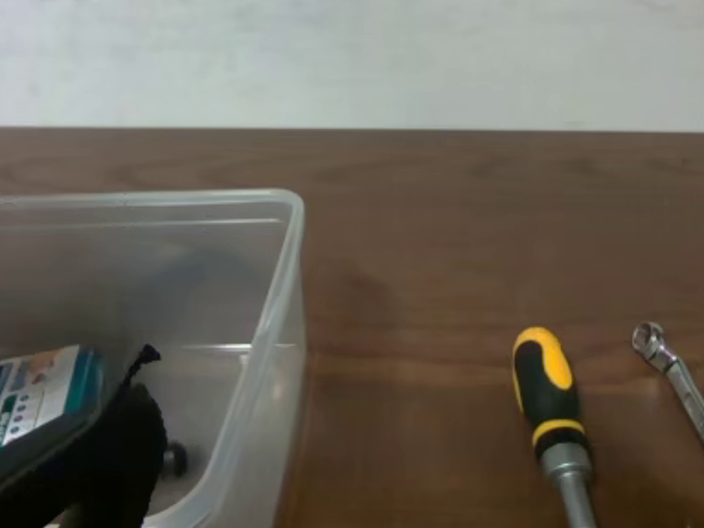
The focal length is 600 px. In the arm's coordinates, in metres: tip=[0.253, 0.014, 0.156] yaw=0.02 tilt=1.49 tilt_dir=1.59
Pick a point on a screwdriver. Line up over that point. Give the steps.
Screwdriver: at (543, 374)
Where the gripper would land: below the image
Error right in the image ≈ 0.043 m
Error up in the image ≈ 0.148 m
Image right, in the arm's axes = (cos(yaw), sin(yaw)) = (cos(0.02), sin(0.02)) = (1.000, 0.020)
Image up, in the arm's axes = (-sin(yaw), cos(yaw)) = (-0.020, 1.000)
Move = error right * image right + error up * image up = 0.043 * (1.000, 0.020) + 0.148 * (-0.020, 1.000) = (0.040, 0.149) m
New position = tip + move = (0.253, 0.014) + (0.040, 0.149) = (0.293, 0.163) m
Distance to move = sqrt(0.040^2 + 0.149^2) = 0.154 m
Already lined up (within 0.02 m)? 0.154 >= 0.02, so no
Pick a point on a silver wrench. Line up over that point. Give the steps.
Silver wrench: at (649, 343)
Where the gripper would land: below the image
Error right in the image ≈ 0.112 m
Error up in the image ≈ 0.195 m
Image right, in the arm's axes = (cos(yaw), sin(yaw)) = (cos(0.02), sin(0.02)) = (1.000, 0.020)
Image up, in the arm's axes = (-sin(yaw), cos(yaw)) = (-0.020, 1.000)
Move = error right * image right + error up * image up = 0.112 * (1.000, 0.020) + 0.195 * (-0.020, 1.000) = (0.108, 0.197) m
New position = tip + move = (0.253, 0.014) + (0.108, 0.197) = (0.361, 0.211) m
Distance to move = sqrt(0.108^2 + 0.197^2) = 0.225 m
Already lined up (within 0.02 m)? 0.225 >= 0.02, so no
